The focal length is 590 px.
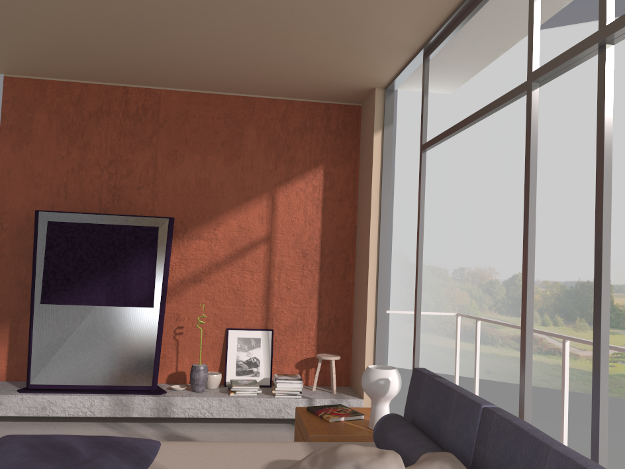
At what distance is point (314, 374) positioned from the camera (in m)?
5.87

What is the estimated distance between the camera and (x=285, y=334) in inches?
230

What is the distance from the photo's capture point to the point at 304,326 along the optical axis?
5.88 meters

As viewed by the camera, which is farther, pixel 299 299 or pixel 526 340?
pixel 299 299

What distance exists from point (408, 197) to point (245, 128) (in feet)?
59.4

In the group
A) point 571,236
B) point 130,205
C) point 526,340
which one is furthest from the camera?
point 571,236

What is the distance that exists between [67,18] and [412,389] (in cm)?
349

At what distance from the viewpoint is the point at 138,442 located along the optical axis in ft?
9.05

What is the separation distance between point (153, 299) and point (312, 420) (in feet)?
7.85

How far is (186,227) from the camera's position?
5763mm

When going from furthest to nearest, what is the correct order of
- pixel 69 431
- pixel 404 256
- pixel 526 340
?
pixel 404 256, pixel 69 431, pixel 526 340

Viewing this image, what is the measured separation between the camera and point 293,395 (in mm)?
5301

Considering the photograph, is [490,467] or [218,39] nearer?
[490,467]

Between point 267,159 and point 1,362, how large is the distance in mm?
3151

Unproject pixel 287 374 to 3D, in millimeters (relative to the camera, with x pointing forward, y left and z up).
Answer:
(5600, 244, -1337)

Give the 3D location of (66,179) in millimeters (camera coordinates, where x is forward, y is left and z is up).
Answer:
(5627, 2360, 530)

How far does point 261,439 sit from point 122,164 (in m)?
2.89

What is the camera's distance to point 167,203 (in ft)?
18.9

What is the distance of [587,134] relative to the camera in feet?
66.2

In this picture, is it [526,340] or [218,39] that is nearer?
[526,340]

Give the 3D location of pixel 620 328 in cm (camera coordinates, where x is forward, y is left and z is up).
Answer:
(1924, -1009, -307)

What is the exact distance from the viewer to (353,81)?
5.37m

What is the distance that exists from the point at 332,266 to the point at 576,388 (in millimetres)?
17035
